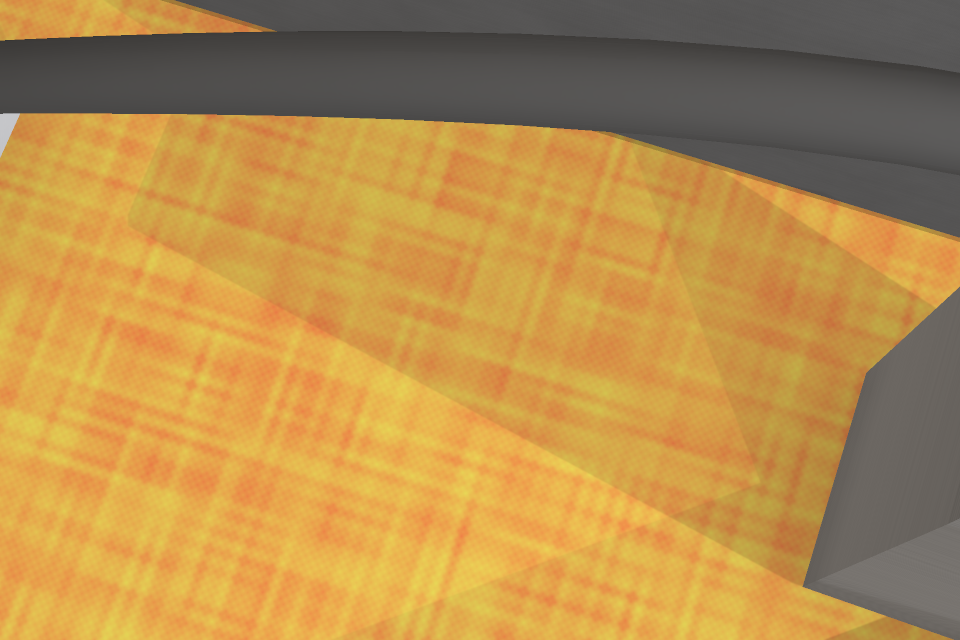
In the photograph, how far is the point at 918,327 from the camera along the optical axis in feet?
1.18

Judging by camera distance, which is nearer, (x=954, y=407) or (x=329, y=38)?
(x=329, y=38)

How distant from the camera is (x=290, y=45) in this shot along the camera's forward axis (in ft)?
0.83

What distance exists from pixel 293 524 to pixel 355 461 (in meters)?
0.02

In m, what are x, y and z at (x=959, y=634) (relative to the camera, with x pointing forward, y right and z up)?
(0.382, 0.116, -0.076)

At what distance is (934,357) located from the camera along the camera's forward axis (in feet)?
1.08

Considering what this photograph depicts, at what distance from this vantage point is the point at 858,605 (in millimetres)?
393

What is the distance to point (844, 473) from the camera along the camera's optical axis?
0.39m

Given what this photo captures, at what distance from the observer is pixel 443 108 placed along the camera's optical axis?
0.24m

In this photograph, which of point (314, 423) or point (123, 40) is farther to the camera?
point (314, 423)

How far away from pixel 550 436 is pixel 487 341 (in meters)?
0.03

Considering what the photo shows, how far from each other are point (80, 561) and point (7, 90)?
0.502 ft

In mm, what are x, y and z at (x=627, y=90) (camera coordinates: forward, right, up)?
(225, 21, 33)

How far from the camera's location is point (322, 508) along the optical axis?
403mm

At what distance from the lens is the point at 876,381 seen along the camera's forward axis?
1.279 ft

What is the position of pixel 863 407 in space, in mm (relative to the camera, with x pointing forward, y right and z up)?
(396, 97, -22)

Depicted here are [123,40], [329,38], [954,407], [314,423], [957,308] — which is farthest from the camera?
[314,423]

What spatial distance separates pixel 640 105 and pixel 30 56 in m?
0.12

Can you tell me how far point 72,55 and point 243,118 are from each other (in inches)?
6.03

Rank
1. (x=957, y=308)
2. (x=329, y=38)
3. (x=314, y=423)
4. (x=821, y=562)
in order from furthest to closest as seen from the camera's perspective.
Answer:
(x=314, y=423), (x=821, y=562), (x=957, y=308), (x=329, y=38)

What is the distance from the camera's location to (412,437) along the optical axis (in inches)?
16.05

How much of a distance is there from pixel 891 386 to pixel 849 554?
0.04m
